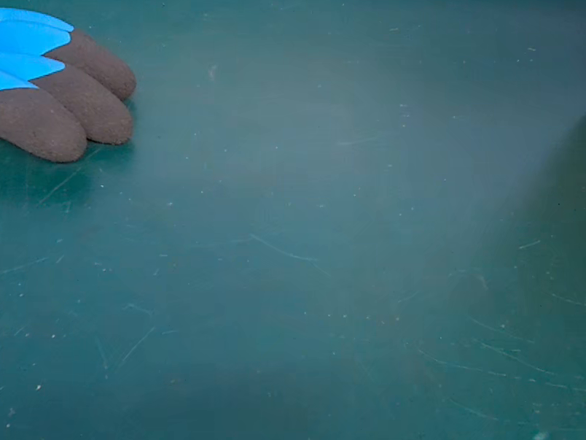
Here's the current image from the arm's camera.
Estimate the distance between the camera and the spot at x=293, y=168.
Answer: 23.7cm
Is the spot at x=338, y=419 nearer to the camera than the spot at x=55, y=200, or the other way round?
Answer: the spot at x=338, y=419
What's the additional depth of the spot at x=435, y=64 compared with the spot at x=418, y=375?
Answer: 12.5cm
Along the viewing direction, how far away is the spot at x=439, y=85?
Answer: 30.0cm
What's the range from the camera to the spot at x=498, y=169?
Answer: 26.5cm
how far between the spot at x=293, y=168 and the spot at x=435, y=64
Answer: 13.5cm
